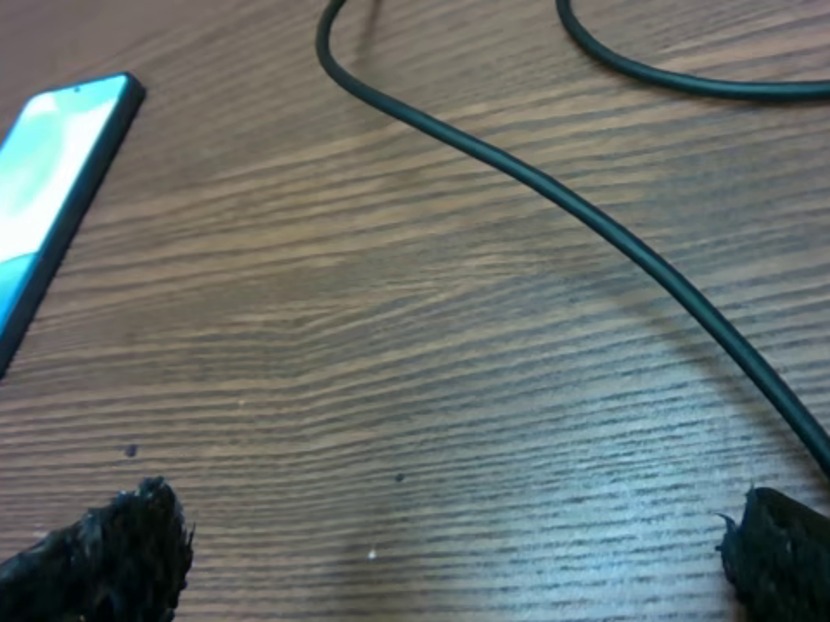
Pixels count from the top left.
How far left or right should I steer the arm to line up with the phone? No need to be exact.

Left 20 centimeters.

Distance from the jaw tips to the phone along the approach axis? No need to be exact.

15 centimeters.

